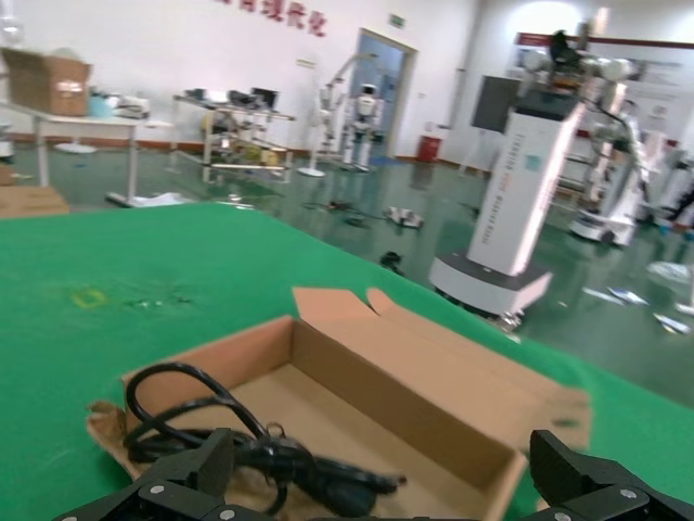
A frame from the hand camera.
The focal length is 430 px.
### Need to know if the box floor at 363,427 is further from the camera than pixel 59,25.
No.

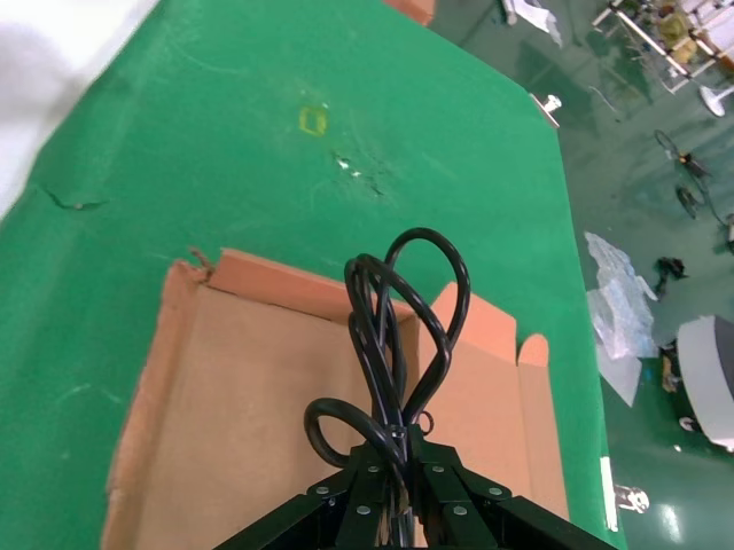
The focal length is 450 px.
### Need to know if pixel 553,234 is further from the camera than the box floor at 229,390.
Yes.

